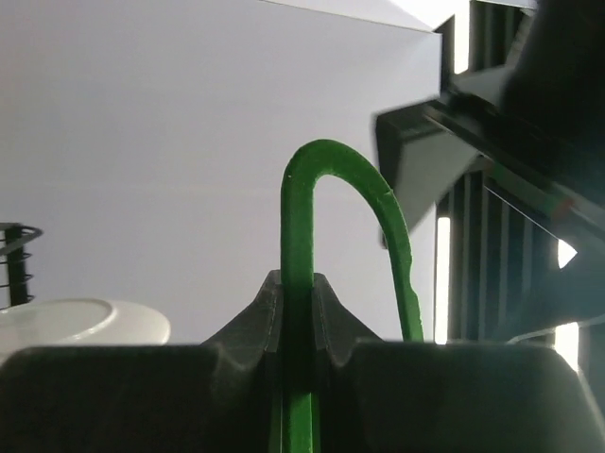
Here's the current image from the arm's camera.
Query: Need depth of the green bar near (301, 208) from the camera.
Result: It's 12.4 cm away.
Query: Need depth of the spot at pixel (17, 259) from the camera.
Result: It's 37.1 cm away.
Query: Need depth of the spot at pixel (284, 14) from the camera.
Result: It's 75.8 cm away.
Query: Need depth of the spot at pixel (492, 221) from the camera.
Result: It's 218.5 cm away.
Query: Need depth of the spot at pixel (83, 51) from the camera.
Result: It's 65.2 cm away.
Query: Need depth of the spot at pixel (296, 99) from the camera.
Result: It's 77.5 cm away.
